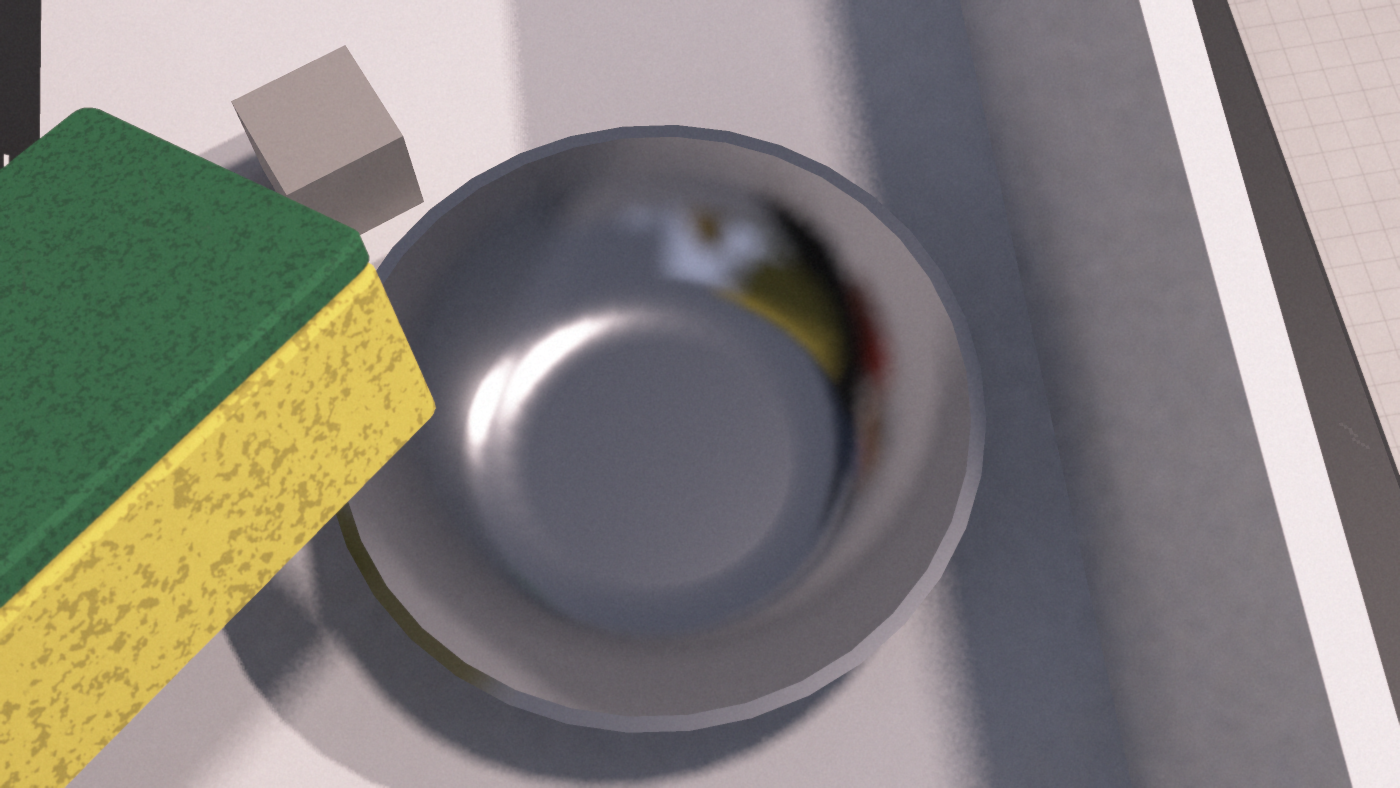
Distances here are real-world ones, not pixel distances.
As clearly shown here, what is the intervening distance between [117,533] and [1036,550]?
202mm

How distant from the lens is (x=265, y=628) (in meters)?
0.367

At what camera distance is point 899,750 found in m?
0.354

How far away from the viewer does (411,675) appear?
0.362 meters

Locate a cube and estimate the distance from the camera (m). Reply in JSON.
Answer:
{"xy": [331, 143], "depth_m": 0.382}

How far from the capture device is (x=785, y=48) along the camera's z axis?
42.4cm

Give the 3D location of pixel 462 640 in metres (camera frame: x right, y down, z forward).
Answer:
(-0.046, 0.047, 0.338)

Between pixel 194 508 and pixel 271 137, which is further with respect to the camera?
pixel 271 137

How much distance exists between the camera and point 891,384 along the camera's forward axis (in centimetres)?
37.0

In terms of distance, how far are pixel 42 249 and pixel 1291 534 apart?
0.187 meters

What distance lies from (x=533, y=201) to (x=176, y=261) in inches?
5.20

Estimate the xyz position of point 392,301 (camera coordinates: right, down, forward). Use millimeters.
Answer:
(-64, -19, 365)

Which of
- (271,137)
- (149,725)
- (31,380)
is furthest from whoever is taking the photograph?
(271,137)

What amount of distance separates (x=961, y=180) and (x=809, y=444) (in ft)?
0.254

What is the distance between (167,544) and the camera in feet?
0.799

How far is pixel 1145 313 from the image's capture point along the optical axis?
303 millimetres

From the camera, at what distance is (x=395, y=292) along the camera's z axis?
365 millimetres

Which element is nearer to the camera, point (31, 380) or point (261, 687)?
point (31, 380)
